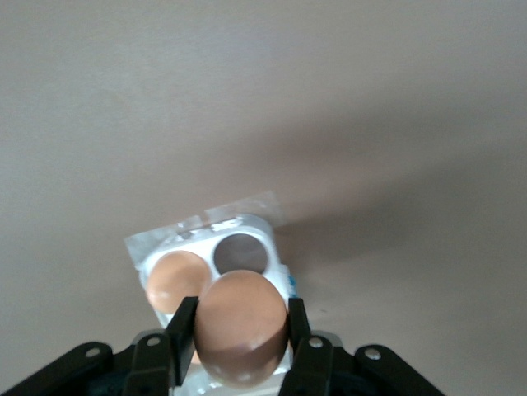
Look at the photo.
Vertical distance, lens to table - 9.4 inches
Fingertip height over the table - 3.8 inches
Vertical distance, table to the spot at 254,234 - 1.2 inches
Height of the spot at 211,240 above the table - 1.2 inches
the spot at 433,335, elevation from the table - 0.0 inches
